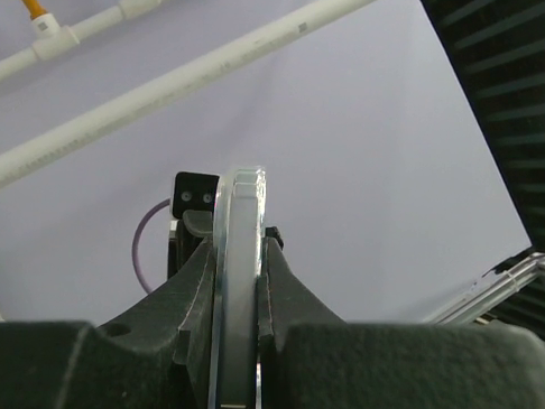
lens-to-spot at column 445, row 316 distance: 87.9 cm.
depth order the spot at column 544, row 35 vs the spot at column 456, row 27 - farther: The spot at column 456, row 27.
the spot at column 358, row 31 depth value: 82.0 cm.
